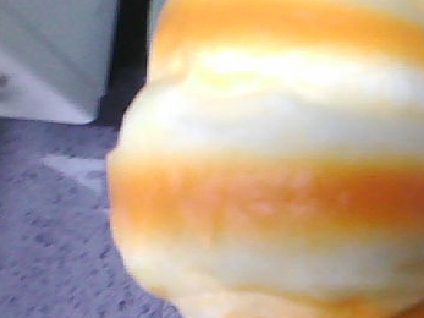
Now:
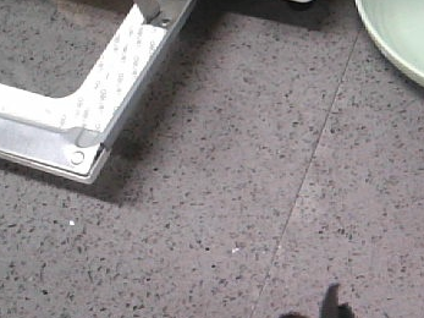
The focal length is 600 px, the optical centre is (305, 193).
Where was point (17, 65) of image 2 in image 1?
out of view
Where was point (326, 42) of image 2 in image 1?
hidden
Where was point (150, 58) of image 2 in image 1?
out of view
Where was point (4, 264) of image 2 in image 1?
out of view
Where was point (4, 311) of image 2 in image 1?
out of view
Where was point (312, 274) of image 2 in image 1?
out of view
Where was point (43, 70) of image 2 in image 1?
out of view
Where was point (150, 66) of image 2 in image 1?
out of view
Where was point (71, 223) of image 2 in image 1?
out of view
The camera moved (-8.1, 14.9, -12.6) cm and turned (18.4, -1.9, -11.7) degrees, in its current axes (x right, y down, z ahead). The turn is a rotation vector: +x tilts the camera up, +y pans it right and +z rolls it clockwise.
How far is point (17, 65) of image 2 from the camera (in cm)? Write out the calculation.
Same point in image 1: out of view, so can't triangulate
Depth ≈ 37.7 cm
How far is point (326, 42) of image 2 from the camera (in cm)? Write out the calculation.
Same point in image 1: hidden, so can't triangulate
Depth ≈ 38.9 cm
